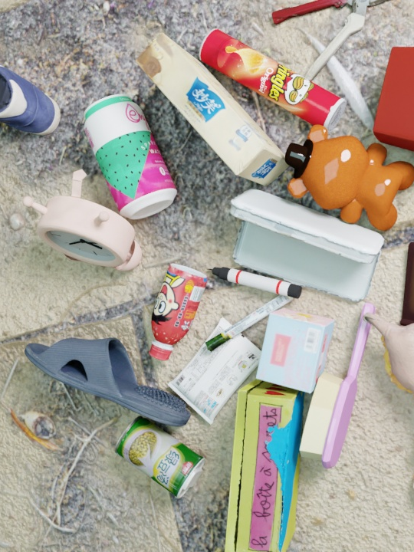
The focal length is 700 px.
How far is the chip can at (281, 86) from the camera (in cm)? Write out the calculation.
Opposite edges: (203, 41), (339, 118)
Real span across the view ~ 21.8 cm
Span in pixels = sqrt((339 - 203)**2 + (118 - 41)**2) = 156 px
Distance = focal length * real span / span in pixels = 700 * 21.8 / 156 = 97.8 cm
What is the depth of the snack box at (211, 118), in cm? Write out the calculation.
Opposite edges: (150, 42), (274, 180)
Real span across the view ~ 24.9 cm
Span in pixels = sqrt((274 - 150)**2 + (180 - 42)**2) = 186 px
Distance = focal length * real span / span in pixels = 700 * 24.9 / 186 = 93.7 cm
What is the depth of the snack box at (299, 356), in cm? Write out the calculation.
Opposite edges: (303, 313), (287, 387)
Real span across the view ~ 10.4 cm
Span in pixels = sqrt((303 - 287)**2 + (387 - 313)**2) = 76 px
Distance = focal length * real span / span in pixels = 700 * 10.4 / 76 = 95.8 cm
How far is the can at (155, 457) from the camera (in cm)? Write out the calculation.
Opposite edges: (126, 429), (195, 480)
Real span across the view ~ 12.6 cm
Span in pixels = sqrt((195 - 126)**2 + (480 - 429)**2) = 86 px
Distance = focal length * real span / span in pixels = 700 * 12.6 / 86 = 102.6 cm
